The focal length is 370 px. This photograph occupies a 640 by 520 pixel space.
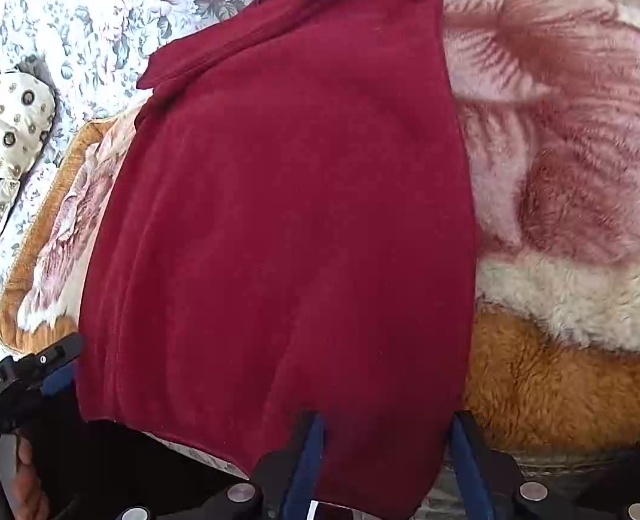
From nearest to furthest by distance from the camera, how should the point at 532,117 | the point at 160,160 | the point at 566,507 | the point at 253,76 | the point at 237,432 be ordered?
the point at 566,507 → the point at 532,117 → the point at 237,432 → the point at 253,76 → the point at 160,160

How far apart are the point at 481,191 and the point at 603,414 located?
92 mm

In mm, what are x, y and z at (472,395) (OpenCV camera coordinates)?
(50, 44, 109)

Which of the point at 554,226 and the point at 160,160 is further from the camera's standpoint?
the point at 160,160

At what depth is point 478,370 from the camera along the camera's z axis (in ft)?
0.36

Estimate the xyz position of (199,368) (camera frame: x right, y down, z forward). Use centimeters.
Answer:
(-6.4, 5.3, 17.9)

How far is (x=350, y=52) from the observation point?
0.654ft

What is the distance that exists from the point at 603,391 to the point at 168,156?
0.32 metres

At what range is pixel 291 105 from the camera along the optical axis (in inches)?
8.05

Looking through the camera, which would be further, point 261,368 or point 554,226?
point 261,368

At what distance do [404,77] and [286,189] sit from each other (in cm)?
8.2

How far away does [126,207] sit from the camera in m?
0.31

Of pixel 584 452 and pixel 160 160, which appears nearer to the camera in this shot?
pixel 584 452

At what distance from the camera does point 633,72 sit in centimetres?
10.6

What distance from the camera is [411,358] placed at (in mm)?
122

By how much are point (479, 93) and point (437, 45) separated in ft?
0.14

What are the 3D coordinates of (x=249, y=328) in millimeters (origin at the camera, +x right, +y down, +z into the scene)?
(-33, 30, 166)

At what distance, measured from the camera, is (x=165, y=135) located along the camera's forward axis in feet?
1.02

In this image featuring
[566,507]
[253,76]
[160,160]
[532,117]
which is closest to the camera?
[566,507]

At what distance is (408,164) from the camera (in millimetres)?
147

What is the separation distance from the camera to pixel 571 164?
0.11 metres

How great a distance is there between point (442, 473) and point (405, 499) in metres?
0.02

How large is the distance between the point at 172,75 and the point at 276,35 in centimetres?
15.2
